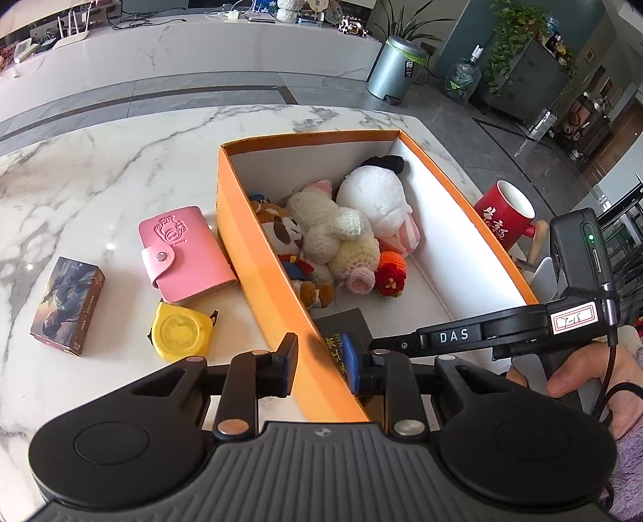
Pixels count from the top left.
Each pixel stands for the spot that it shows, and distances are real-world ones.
What's the straight distance from the spot at pixel (296, 300) over to the spot at pixel (378, 123)?
51 centimeters
Need depth of the spot at pixel (396, 261) from the camera.
31 centimeters
camera to the spot at pixel (333, 46) distance pls
140 centimeters
checking depth order, the spot at pixel (378, 123) or the spot at pixel (277, 407) nearer the camera?
the spot at pixel (277, 407)
What distance is there between the spot at pixel (333, 46) and the spot at pixel (349, 223)?
169 centimeters
Looking at this photo, what's the depth of the spot at pixel (349, 223)?
26 centimeters
